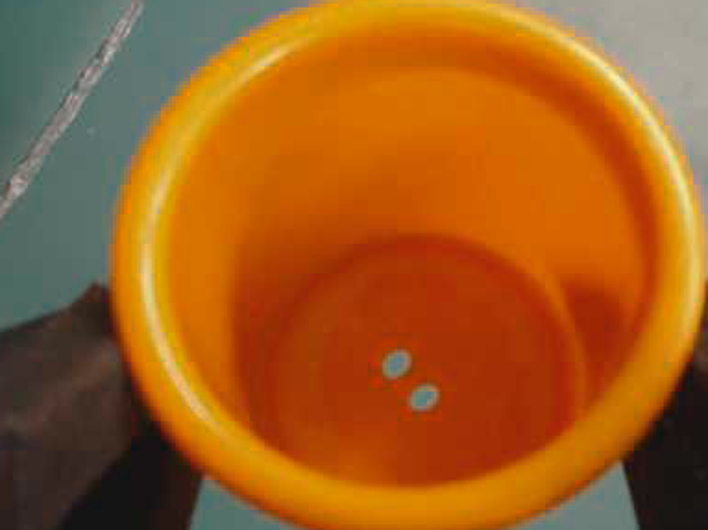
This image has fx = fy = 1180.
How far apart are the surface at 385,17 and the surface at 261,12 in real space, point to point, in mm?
290 mm
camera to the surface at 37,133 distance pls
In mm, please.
389 mm
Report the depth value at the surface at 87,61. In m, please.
0.398 m
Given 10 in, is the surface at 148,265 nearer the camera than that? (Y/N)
Y
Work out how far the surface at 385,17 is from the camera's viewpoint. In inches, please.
5.0 in
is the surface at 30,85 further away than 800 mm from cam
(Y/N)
N
